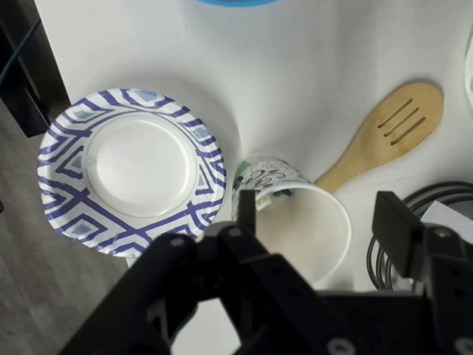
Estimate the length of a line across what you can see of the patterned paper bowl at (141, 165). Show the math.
True size ≈ 14.6 cm
Edge pixels: (40, 189), (221, 153)
Size in the image = √((221 − 40)² + (189 − 153)²) = 185 px
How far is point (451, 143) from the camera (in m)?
0.385
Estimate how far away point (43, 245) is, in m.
1.348
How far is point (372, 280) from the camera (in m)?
0.421
